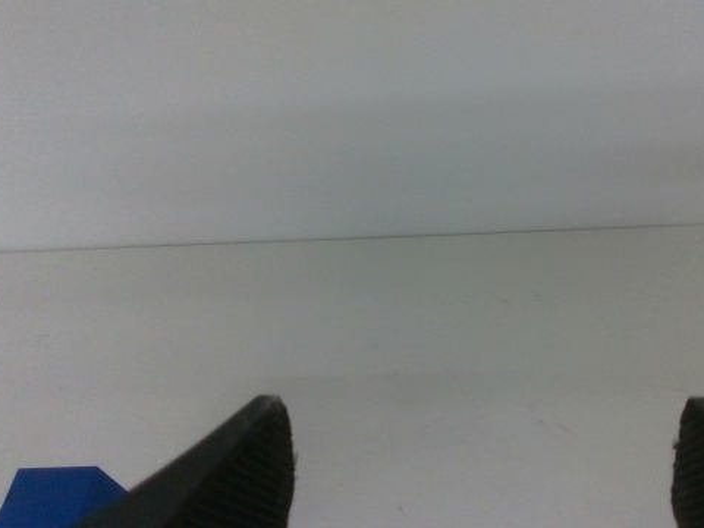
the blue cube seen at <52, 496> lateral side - Left
